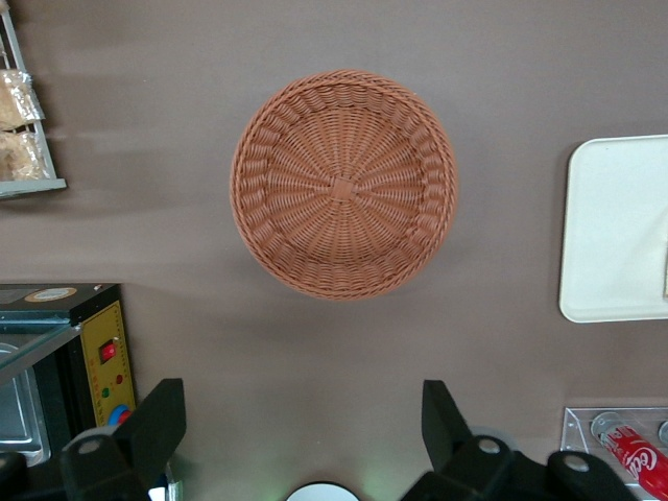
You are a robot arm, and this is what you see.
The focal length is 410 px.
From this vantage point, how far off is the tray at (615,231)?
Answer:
Around 22.6 inches.
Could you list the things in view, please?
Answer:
I can see a woven basket, a pale tray, a rack with wrapped packages, a black and yellow machine, a red Coca-Cola bottle in a clear container, a white round object and the black gripper fingers.
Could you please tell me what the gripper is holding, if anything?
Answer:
Nothing, it's empty.
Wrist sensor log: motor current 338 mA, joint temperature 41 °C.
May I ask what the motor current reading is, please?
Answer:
338 mA
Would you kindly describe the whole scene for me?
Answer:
A round woven basket sits empty on a plain grey-brown surface, with a pale rectangular tray to its right and a black and yellow machine with buttons at the lower left. A rack of clear-wrapped packages is at the upper left, and a red Coca-Cola bottle lies in a clear container at the lower right. Black gripper fingers reach in from the bottom edge.
